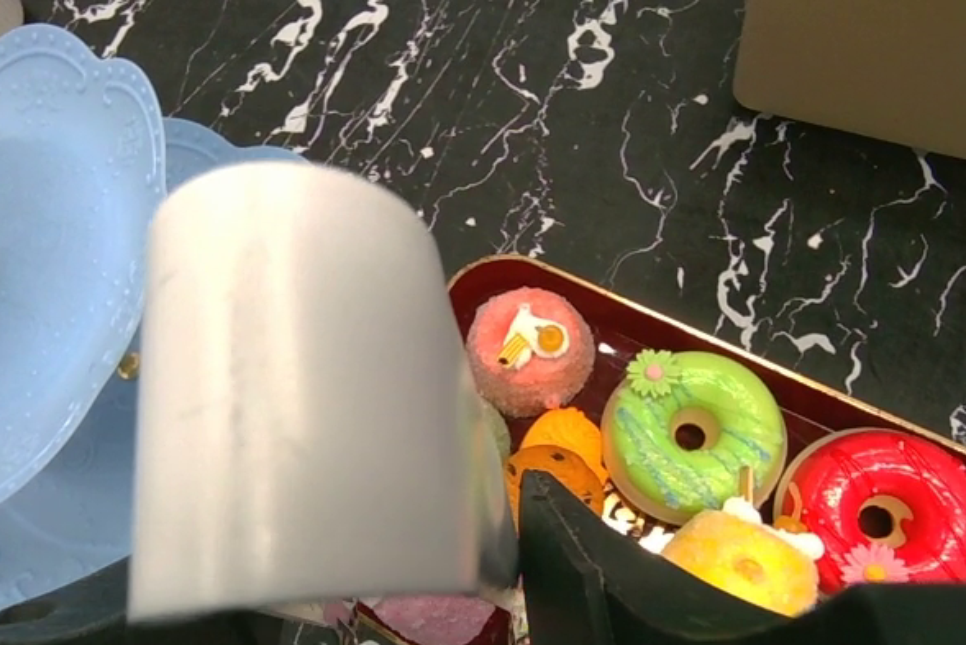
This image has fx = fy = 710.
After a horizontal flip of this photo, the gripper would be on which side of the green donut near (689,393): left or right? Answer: Right
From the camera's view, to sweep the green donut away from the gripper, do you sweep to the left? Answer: No
